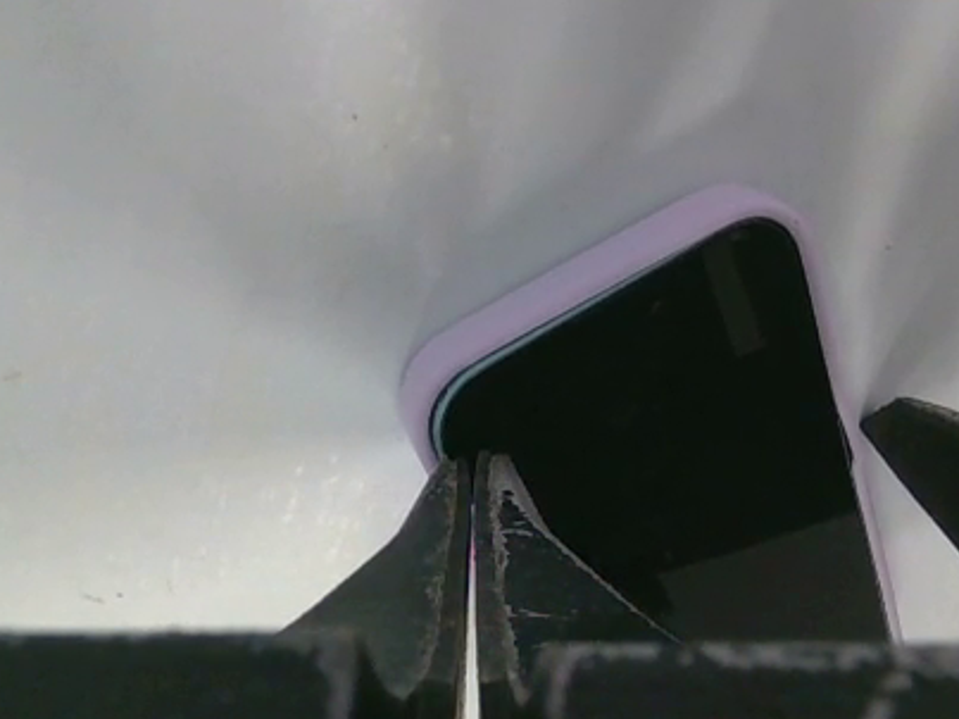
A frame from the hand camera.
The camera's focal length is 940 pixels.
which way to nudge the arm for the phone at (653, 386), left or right Right
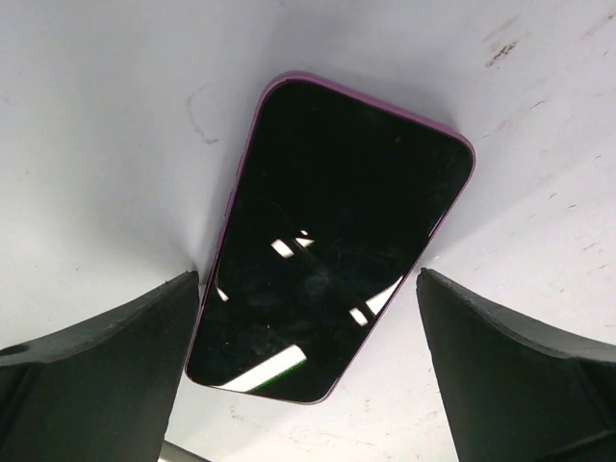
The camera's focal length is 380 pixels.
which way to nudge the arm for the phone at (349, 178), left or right Right
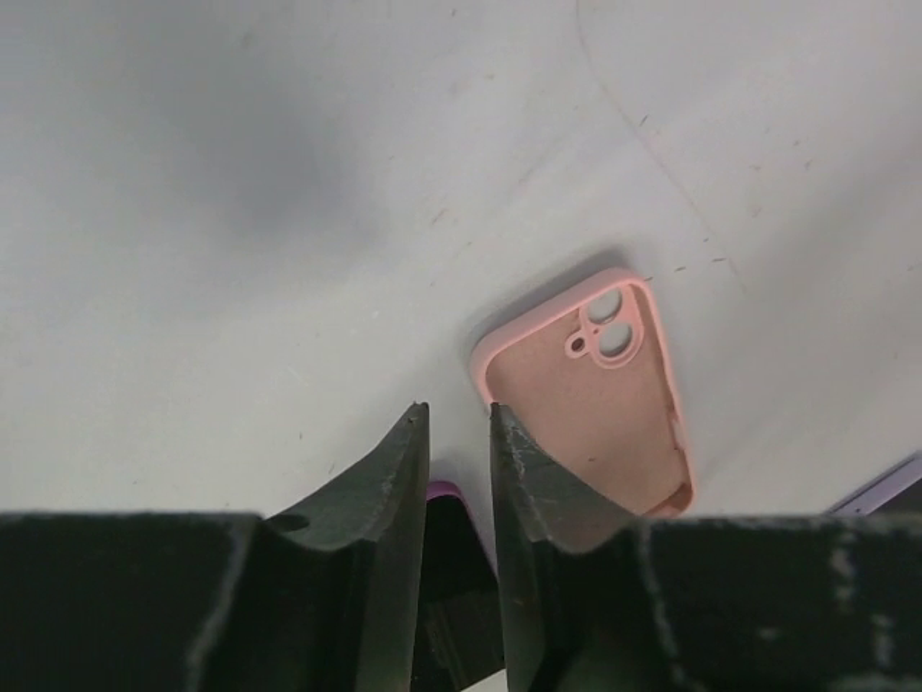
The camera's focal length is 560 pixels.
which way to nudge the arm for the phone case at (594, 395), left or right Right
